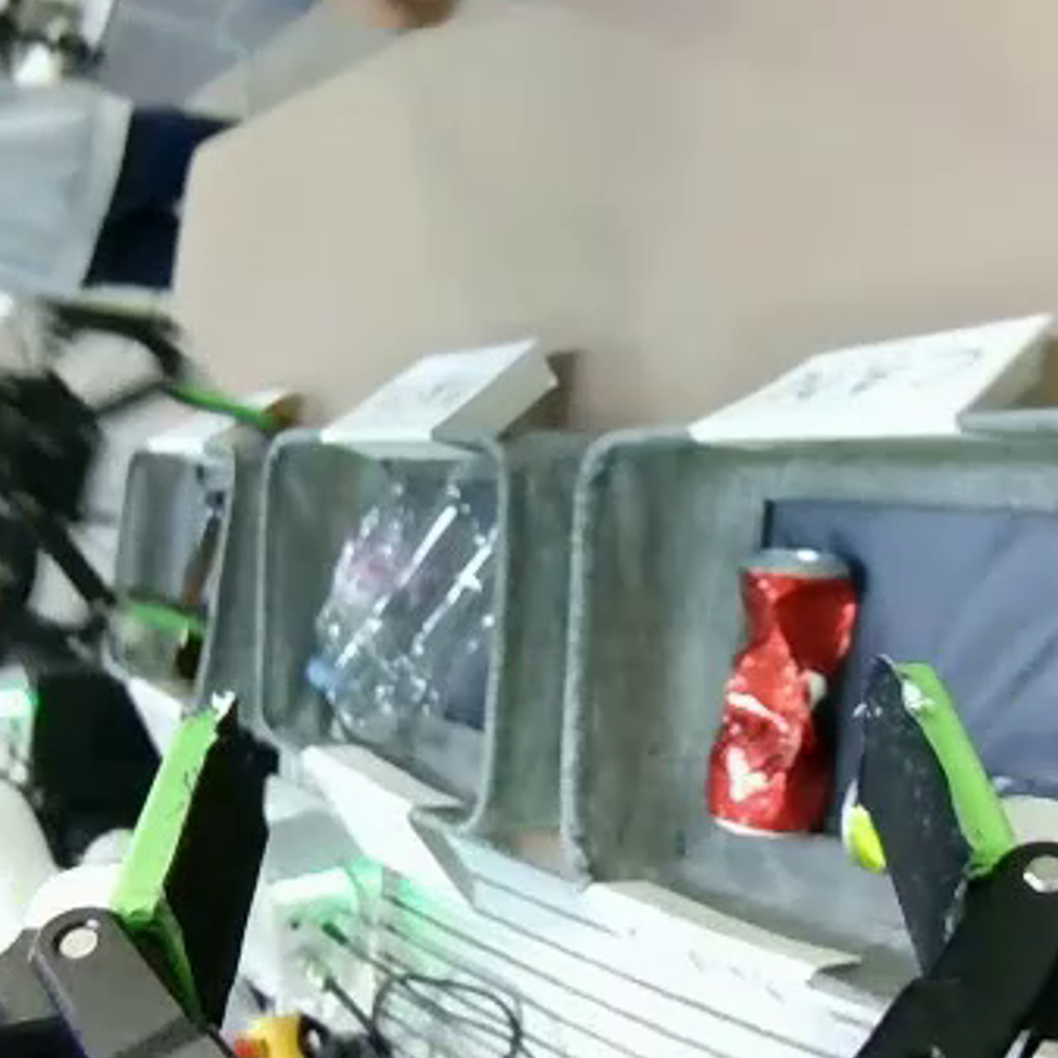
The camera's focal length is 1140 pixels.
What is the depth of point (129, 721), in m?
2.19
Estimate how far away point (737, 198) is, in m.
0.61
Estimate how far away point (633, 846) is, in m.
0.54
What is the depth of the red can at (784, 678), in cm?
52.3
